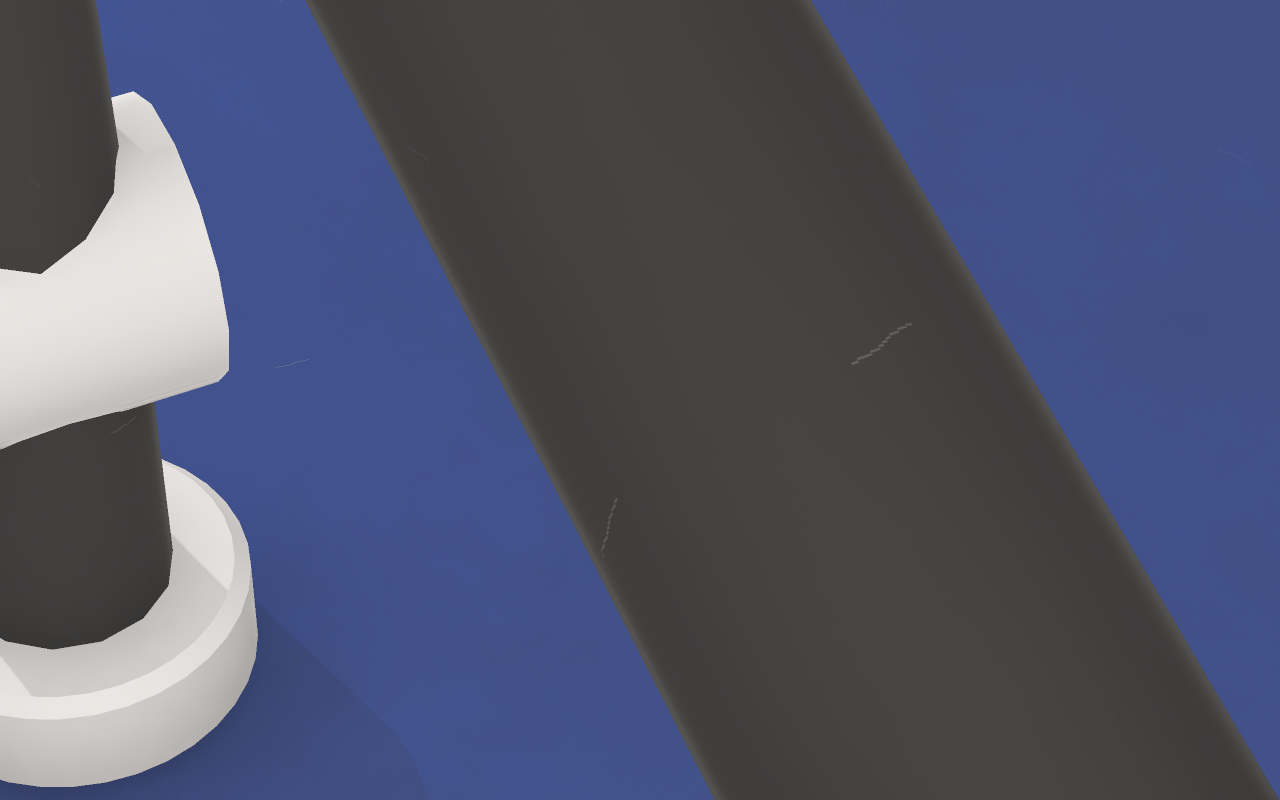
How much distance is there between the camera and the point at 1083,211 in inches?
41.72

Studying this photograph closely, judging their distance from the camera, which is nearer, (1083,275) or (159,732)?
(159,732)

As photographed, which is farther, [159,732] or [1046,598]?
[159,732]

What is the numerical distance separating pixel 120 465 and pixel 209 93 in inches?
10.55

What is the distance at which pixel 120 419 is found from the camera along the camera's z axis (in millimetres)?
843

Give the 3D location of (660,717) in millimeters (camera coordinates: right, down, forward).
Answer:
(5, 84, 916)

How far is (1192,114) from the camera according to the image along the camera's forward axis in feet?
3.585

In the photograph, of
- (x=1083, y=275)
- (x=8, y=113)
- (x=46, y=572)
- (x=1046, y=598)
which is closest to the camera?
(x=1046, y=598)

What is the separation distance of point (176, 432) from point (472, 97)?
0.587 m

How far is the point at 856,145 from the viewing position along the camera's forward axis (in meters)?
0.410

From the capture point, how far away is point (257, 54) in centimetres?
110.9

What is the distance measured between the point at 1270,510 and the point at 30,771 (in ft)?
1.144

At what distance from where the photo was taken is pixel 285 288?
3.384ft

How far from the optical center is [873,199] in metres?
0.406

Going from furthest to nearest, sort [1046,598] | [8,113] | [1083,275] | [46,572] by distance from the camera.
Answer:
1. [1083,275]
2. [46,572]
3. [8,113]
4. [1046,598]

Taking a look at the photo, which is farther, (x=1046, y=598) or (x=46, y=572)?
(x=46, y=572)

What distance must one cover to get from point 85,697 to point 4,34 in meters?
0.193

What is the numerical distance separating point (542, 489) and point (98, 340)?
0.198m

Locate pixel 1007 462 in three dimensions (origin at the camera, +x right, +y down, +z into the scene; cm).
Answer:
(4.1, 0.7, 38.9)

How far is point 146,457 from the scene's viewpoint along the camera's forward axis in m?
0.863

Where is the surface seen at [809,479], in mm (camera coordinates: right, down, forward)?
(19, 9, 385)

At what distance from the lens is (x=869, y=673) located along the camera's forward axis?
37.6 cm

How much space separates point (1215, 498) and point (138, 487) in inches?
12.09
